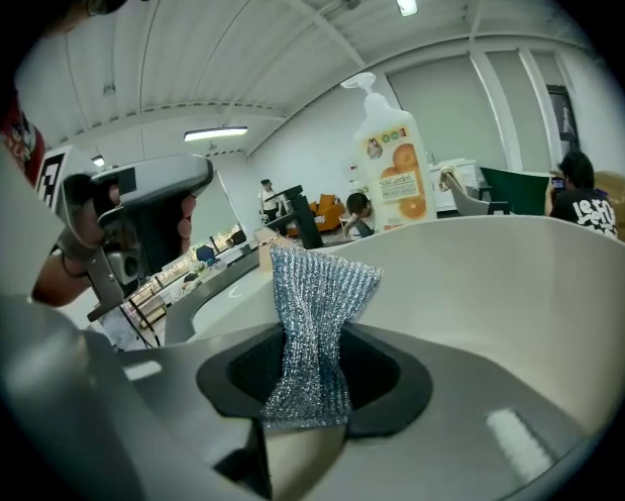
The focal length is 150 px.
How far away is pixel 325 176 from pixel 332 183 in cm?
21.4

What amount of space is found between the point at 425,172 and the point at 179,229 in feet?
0.959

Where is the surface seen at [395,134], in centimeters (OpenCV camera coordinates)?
(10.5, -14.7, 15.2)

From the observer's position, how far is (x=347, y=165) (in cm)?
263.0

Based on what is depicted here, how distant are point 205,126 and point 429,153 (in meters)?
3.838

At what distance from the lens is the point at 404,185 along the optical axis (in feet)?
0.583

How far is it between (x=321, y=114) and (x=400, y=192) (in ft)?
10.877

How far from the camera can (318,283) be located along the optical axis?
97mm

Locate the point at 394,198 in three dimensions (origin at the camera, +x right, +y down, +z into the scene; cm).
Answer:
(11.7, -7.4, 19.6)

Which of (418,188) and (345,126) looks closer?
(418,188)

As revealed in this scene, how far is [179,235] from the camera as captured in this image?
12.9 centimetres

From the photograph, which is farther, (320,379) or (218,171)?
(218,171)

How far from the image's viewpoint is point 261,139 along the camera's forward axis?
10.394 feet

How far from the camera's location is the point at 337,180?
113.88 inches

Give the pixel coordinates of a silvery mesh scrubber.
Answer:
[312,323]

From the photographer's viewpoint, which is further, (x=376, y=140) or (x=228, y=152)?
(x=228, y=152)

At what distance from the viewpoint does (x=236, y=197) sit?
3663 millimetres

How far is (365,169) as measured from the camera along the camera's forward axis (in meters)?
0.205
